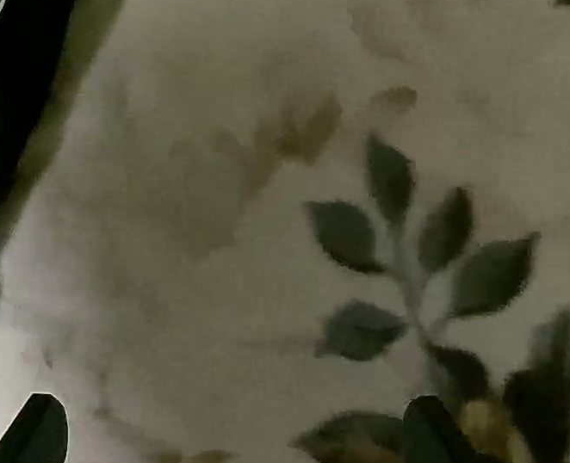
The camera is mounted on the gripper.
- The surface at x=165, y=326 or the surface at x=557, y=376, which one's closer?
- The surface at x=557, y=376.
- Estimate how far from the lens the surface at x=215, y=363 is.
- Approx. 178 mm.
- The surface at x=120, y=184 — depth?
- Approx. 182 mm.
